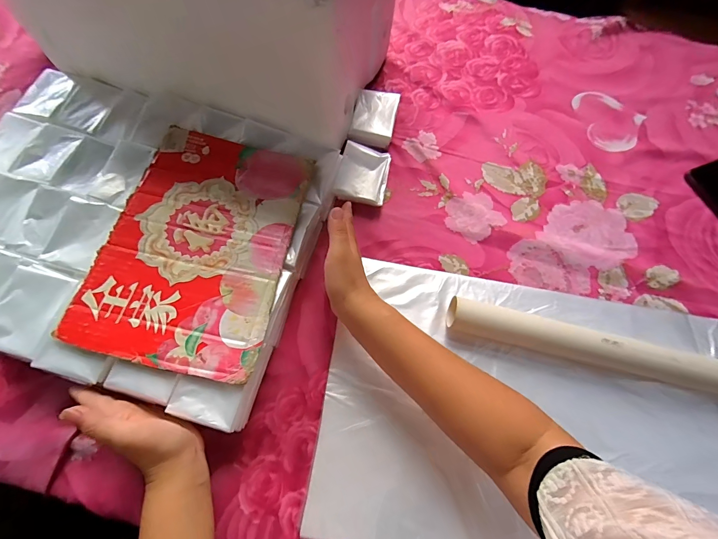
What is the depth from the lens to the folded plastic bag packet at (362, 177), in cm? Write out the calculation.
Opposite edges: (369, 147), (355, 202)
Real size across the line of sight ≈ 8.1 cm
Size in the image = sqrt((369 - 355)^2 + (202 - 147)^2) = 57 px
Focal length ≈ 330 px
Depth = focal length * real size / size in the image = 330 * 8.1 / 57 = 46.9 cm
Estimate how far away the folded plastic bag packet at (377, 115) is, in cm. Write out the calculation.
Opposite edges: (379, 91), (366, 146)
Real size across the line of sight ≈ 8.7 cm
Size in the image = sqrt((379 - 366)^2 + (146 - 91)^2) = 57 px
Depth = focal length * real size / size in the image = 330 * 8.7 / 57 = 50.4 cm
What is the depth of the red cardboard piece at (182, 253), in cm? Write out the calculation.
Opposite edges: (218, 138), (148, 367)
Real size across the line of sight ≈ 27.0 cm
Size in the image = sqrt((218 - 148)^2 + (367 - 138)^2) = 239 px
Depth = focal length * real size / size in the image = 330 * 27.0 / 239 = 37.3 cm
